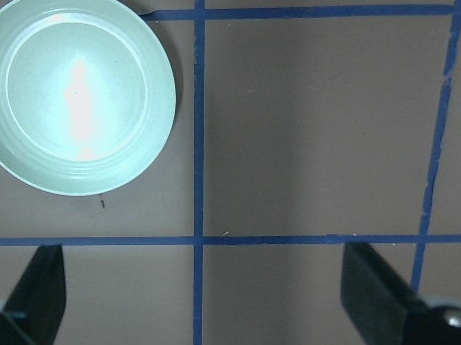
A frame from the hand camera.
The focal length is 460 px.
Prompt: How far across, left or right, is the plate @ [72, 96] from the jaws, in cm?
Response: 11.2 cm left

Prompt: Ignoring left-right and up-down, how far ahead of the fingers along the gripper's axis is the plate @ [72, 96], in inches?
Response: 11.8 in

